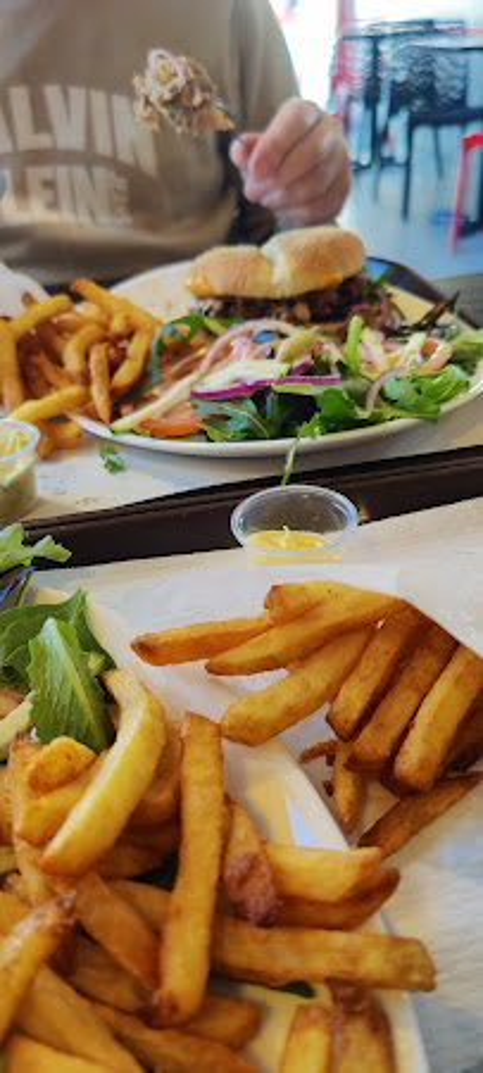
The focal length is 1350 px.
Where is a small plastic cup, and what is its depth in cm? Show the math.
Pixel: (293, 524)
Endpoints: (231, 529), (358, 519)
Span in pixels = sqrt((358 - 231)^2 + (529 - 519)^2) = 127 px
Real span ≈ 5.6 cm
Distance from the camera = focal length * real span / span in pixels = 1350 * 5.6 / 127 = 59.5 cm
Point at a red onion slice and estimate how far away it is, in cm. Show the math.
Pixel: (258, 386)
Endpoints: (191, 396), (341, 377)
Span in pixels = sqrt((341 - 191)^2 + (396 - 377)^2) = 151 px
Real span ≈ 8.2 cm
Distance from the camera = focal length * real span / span in pixels = 1350 * 8.2 / 151 = 73.3 cm
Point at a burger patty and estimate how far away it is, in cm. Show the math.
Pixel: (310, 305)
Endpoints: (191, 308), (389, 303)
Span in pixels = sqrt((389 - 191)^2 + (308 - 303)^2) = 198 px
Real span ≈ 12.6 cm
Distance from the camera = focal length * real span / span in pixels = 1350 * 12.6 / 198 = 85.9 cm
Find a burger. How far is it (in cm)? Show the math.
Pixel: (291, 279)
Endpoints: (186, 279), (386, 291)
Span in pixels = sqrt((386 - 186)^2 + (291 - 279)^2) = 200 px
Real span ≈ 12.7 cm
Distance from the camera = focal length * real span / span in pixels = 1350 * 12.7 / 200 = 85.7 cm
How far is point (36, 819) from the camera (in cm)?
43.5
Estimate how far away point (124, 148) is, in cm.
99.4
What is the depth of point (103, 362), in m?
0.765
